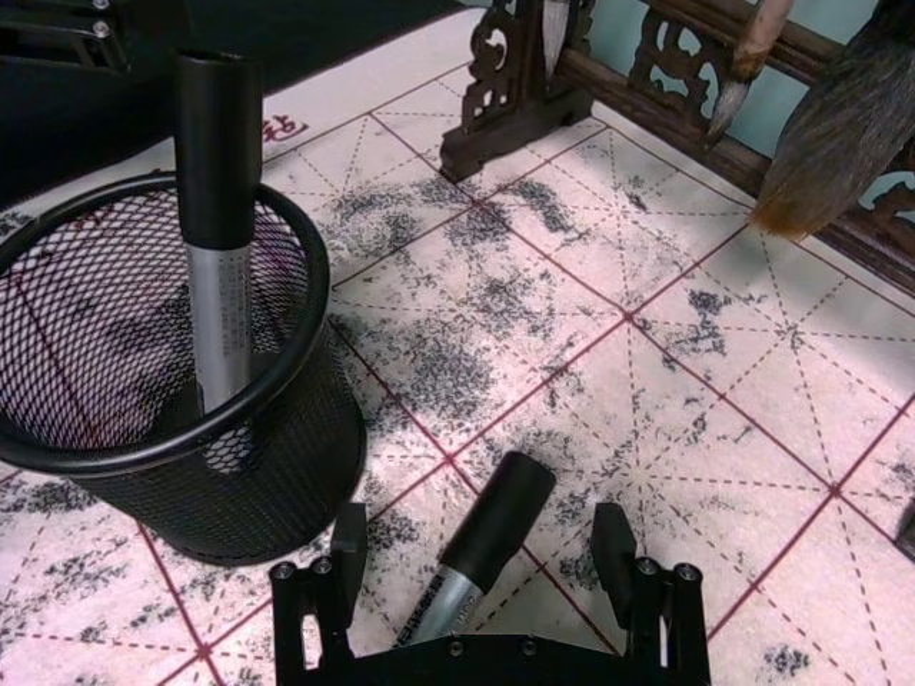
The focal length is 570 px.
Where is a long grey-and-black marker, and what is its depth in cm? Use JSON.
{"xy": [501, 520], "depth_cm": 18.0}
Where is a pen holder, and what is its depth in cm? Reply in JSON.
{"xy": [239, 482], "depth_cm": 14.2}
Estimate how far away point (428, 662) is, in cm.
10.6
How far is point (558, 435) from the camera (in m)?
0.214
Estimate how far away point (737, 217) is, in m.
0.278
